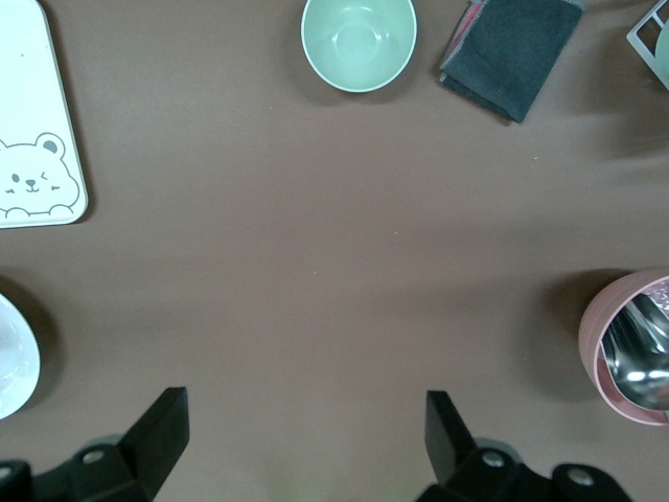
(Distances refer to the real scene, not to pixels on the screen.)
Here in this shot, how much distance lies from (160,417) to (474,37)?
0.488 metres

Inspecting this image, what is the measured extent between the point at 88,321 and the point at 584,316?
2.213 feet

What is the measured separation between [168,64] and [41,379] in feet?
1.565

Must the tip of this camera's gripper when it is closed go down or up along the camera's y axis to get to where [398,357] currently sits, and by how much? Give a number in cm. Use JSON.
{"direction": "down", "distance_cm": 8.8}

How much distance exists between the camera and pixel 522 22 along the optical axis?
45.0 cm

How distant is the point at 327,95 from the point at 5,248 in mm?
469

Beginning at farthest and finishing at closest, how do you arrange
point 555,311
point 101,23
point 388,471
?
point 388,471
point 555,311
point 101,23

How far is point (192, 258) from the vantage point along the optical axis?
53.7cm

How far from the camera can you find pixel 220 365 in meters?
0.575

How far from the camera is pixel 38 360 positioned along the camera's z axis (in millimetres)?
543

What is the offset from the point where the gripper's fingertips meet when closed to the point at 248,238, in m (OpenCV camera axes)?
(-0.105, -0.078, 0.366)

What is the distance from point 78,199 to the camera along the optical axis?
20.21 inches

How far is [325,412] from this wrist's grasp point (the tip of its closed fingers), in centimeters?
46.4

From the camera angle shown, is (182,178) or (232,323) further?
(232,323)

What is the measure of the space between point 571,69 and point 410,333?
0.387 meters

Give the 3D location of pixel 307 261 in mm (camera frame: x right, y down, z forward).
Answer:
(-39, 12, 538)

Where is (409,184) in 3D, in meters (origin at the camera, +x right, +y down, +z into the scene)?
(0.092, -0.086, 0.514)

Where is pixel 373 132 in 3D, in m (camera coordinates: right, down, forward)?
(0.045, -0.148, 0.498)

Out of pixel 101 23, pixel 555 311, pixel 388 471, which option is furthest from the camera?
pixel 388 471

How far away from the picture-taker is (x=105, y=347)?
22.35 inches

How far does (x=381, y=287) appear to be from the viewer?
54.7cm

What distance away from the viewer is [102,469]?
10.0 cm

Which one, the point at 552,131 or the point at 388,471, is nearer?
the point at 552,131

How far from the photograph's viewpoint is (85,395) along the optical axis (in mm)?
586

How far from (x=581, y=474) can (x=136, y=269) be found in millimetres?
553

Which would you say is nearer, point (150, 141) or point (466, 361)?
point (150, 141)

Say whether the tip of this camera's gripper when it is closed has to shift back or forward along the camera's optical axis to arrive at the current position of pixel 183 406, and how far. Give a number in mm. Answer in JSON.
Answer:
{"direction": "back", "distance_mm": 19}
